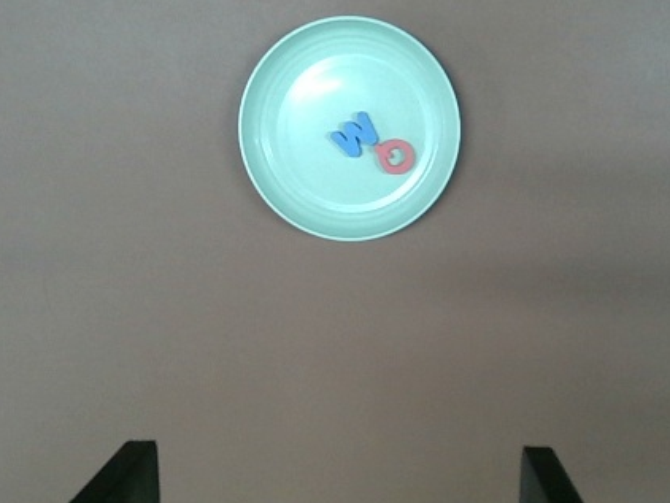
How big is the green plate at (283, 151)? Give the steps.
Actual span ~ 19.9 cm
Edges: (350, 16), (350, 240)
Apparent span = 240 - 16 = 224 px
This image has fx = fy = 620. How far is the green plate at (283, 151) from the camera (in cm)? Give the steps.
Depth = focal length * actual span / apparent span = 620 * 19.9 / 224 = 55.1 cm
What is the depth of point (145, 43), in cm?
56.0
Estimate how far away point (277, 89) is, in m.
0.558
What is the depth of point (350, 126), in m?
0.566
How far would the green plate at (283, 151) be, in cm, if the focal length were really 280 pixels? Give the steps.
Depth = focal length * actual span / apparent span = 280 * 19.9 / 224 = 24.9 cm
